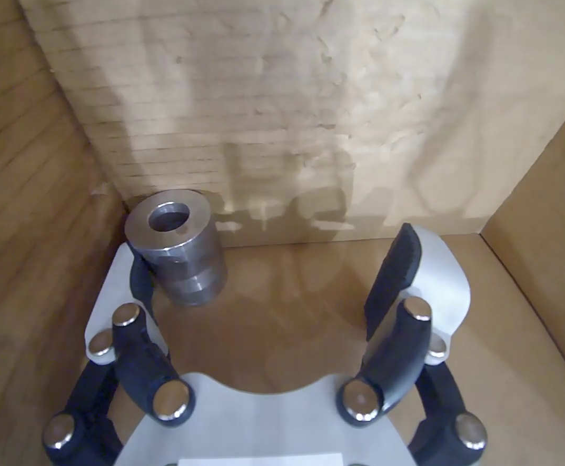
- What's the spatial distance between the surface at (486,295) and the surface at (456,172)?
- 7.8cm
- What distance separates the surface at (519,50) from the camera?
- 9.6cm
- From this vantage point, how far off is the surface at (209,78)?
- 9.8cm
